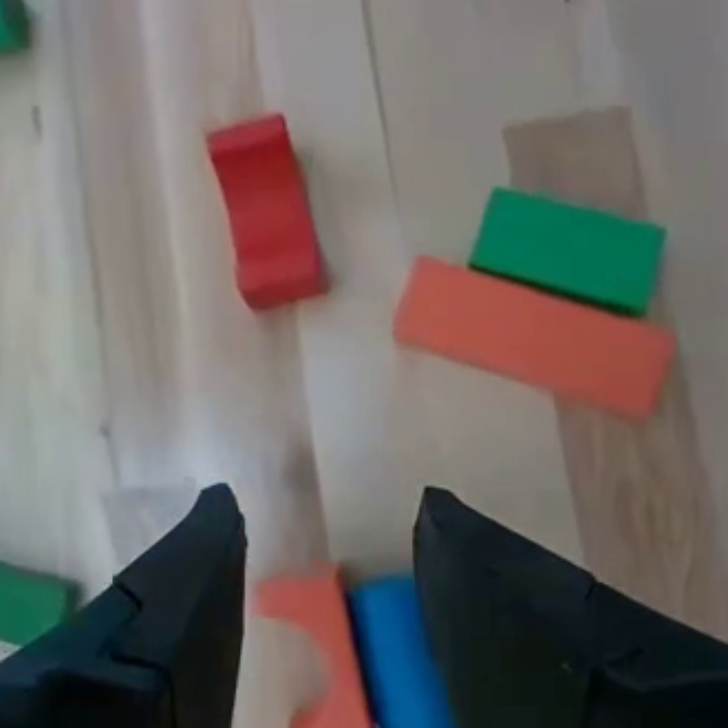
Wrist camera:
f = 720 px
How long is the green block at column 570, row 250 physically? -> 2.4 inches
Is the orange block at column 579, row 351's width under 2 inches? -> Yep
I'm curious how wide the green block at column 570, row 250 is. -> 1.2 inches
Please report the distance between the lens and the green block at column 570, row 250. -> 9.6 inches
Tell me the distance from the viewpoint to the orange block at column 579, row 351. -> 9.4 inches
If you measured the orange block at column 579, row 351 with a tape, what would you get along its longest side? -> 3.5 inches
